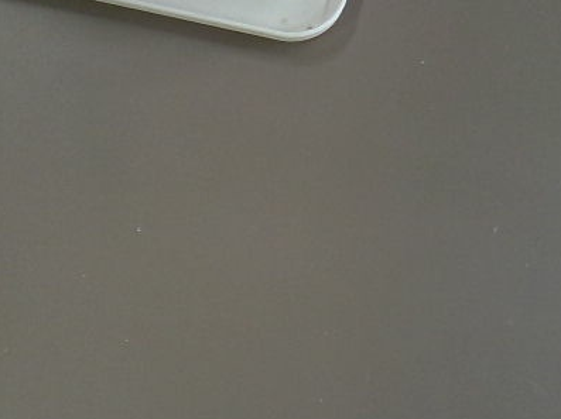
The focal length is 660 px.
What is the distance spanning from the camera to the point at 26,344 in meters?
0.377

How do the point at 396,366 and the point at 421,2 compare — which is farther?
the point at 421,2

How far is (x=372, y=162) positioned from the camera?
0.401 meters

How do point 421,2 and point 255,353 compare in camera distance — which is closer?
point 255,353

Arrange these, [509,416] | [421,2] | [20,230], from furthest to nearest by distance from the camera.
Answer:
[421,2] > [20,230] > [509,416]

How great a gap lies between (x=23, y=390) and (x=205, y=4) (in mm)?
262

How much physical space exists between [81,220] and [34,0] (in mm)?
155

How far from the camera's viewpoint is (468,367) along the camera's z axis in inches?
14.48

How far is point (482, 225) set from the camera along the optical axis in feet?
1.276

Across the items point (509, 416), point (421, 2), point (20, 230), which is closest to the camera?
point (509, 416)

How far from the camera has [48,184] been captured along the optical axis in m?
0.403

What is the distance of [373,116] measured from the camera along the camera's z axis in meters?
0.408

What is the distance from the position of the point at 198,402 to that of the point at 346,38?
0.241 metres

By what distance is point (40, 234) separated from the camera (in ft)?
1.294

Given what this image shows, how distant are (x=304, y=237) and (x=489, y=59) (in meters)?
0.161

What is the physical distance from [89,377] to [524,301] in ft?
0.830

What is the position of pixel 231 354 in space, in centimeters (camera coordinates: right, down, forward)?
(-2.8, 8.4, 37.3)

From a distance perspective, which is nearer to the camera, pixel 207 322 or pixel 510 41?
pixel 207 322

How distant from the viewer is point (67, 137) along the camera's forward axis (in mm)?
410

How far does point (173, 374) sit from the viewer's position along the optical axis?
37.1 cm

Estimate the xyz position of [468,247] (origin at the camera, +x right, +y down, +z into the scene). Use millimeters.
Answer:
(110, 22, 386)

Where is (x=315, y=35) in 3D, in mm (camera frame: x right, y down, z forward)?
(22, -110, 423)

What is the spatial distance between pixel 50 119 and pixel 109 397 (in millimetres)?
177
